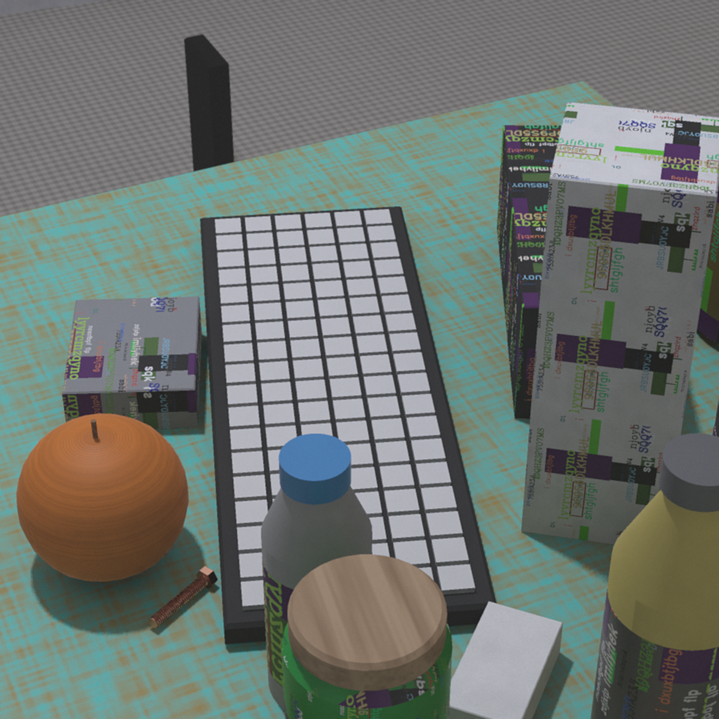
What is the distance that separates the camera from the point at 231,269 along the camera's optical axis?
100.1cm

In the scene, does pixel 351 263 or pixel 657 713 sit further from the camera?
pixel 351 263

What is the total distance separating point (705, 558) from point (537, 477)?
0.668 ft

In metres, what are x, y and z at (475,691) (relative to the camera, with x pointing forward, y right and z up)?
(0.732, 0.052, -0.147)

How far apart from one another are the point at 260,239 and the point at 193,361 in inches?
5.62

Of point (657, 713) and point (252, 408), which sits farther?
point (252, 408)

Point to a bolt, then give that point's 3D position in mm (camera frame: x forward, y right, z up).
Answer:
[184,596], at (798, -85, -115)

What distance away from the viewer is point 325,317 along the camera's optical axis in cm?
96.4

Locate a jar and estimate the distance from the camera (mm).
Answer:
[367,643], 616 mm

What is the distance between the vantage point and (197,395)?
912mm

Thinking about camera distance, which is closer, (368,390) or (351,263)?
(368,390)

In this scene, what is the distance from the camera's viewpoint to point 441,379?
0.921 meters

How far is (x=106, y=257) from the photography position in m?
1.042

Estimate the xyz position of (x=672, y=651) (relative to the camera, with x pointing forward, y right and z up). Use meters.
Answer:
(0.637, 0.121, -0.113)

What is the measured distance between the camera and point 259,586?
78.9cm

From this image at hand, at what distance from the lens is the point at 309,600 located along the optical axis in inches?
24.94

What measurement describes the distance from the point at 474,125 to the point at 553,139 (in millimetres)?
176

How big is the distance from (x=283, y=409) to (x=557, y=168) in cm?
24.3

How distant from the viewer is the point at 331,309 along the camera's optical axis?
0.968 metres
